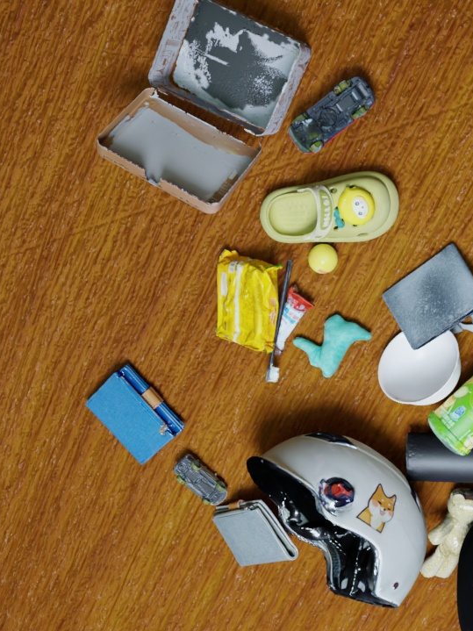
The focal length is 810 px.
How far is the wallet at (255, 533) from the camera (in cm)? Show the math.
Endpoints: (216, 509), (297, 557)
Real size ≈ 14.0 cm
Apparent size = √((297 - 216)² + (557 - 509)²) = 94 px
Depth = focal length × real size / apparent size = 810 × 14.0 / 94 = 120.6 cm
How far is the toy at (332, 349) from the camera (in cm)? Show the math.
Endpoints: (310, 364), (355, 322)
Real size ≈ 8.6 cm
Apparent size = √((355 - 310)² + (364 - 322)²) = 62 px
Depth = focal length × real size / apparent size = 810 × 8.6 / 62 = 112.4 cm
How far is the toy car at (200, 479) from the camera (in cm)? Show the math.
Endpoints: (177, 460), (225, 500)
Real size ≈ 9.4 cm
Apparent size = √((225 - 177)² + (500 - 460)²) = 62 px
Depth = focal length × real size / apparent size = 810 × 9.4 / 62 = 122.8 cm
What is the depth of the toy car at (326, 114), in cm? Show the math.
Endpoints: (294, 144), (369, 85)
Real size ≈ 12.3 cm
Apparent size = √((369 - 294)² + (144 - 85)²) = 95 px
Depth = focal length × real size / apparent size = 810 × 12.3 / 95 = 104.9 cm
